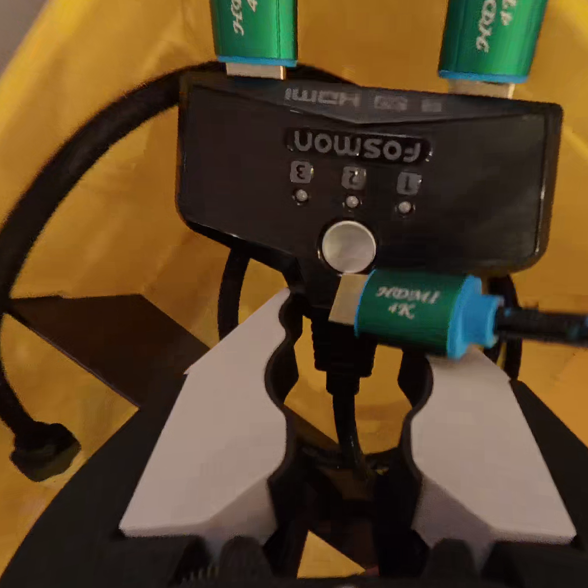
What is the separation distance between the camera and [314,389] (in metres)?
0.195

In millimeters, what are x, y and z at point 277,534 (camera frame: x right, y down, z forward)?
(-4, 65, 104)

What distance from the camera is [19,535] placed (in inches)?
8.13

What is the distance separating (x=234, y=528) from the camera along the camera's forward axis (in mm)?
64

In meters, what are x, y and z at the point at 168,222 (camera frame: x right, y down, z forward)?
(-0.051, -0.029, 0.184)

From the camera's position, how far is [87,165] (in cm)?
11.7

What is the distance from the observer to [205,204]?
0.369 ft

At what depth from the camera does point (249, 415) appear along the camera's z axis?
3.24 inches

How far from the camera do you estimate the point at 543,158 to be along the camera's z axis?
0.087 metres

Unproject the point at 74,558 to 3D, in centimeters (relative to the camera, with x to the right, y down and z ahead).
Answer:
(-3.1, 3.9, 5.9)

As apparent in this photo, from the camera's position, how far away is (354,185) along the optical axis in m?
0.100

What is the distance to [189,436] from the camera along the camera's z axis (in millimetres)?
79
